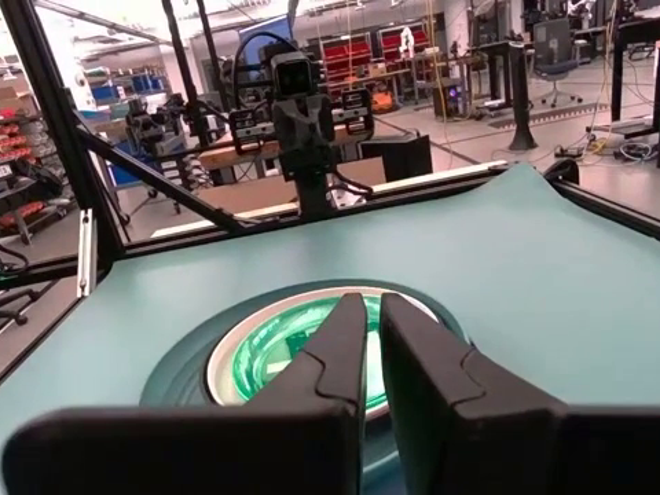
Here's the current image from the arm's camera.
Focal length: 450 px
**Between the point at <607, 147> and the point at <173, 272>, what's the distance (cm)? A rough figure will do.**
The straight-line distance between the point at <607, 147> and the point at <173, 272> is 409 cm.

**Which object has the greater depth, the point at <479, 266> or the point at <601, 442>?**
In this photo, of the point at <479, 266> and the point at <601, 442>, the more distant one is the point at <479, 266>.

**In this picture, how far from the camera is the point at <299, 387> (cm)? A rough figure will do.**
Relative to the camera, the point at <299, 387> sits at a depth of 6 cm.

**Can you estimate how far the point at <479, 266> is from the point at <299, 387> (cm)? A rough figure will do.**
The distance of the point at <299, 387> from the point at <479, 266> is about 49 cm.

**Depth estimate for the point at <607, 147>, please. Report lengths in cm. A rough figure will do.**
The point at <607, 147> sits 374 cm from the camera.

